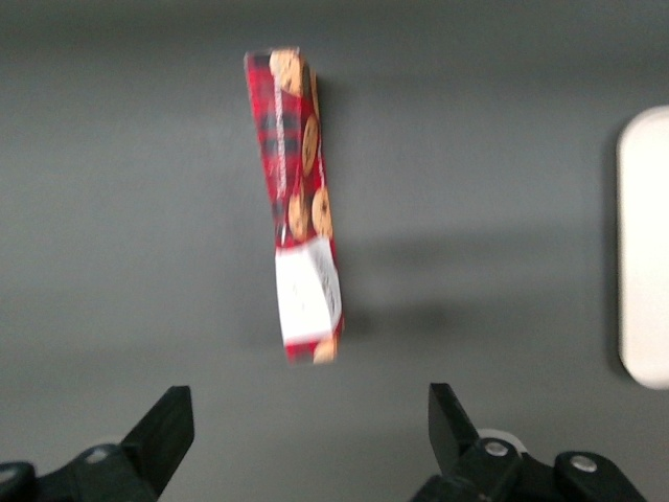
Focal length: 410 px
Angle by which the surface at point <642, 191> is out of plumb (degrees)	89
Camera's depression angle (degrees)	81
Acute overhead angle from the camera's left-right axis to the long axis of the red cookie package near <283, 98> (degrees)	84
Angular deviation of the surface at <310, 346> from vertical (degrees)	80
